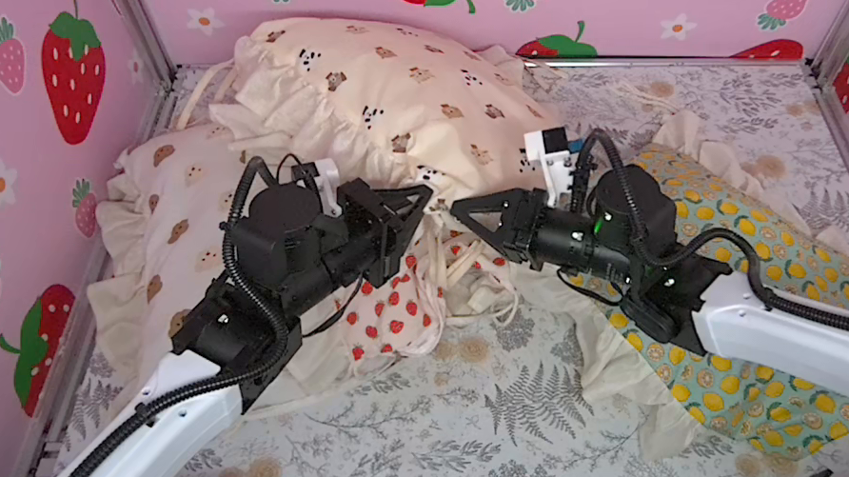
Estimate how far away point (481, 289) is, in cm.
94.5
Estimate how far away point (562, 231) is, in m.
0.69
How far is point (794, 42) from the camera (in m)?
1.25
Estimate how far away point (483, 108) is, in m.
0.90
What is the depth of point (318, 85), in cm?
90.2
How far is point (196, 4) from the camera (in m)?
1.16
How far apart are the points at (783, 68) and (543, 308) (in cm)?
66.6
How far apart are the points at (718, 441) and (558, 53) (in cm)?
71.2
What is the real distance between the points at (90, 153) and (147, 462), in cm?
70.9
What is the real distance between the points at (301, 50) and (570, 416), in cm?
58.3
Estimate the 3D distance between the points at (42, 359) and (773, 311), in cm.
90.2
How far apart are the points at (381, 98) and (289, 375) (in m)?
0.35
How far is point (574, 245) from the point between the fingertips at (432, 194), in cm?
16.0
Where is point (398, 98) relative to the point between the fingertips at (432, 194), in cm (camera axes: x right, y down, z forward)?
-4.7, -10.9, 12.0
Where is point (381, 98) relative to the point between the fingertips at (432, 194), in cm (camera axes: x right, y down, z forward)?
-6.8, -10.9, 11.3
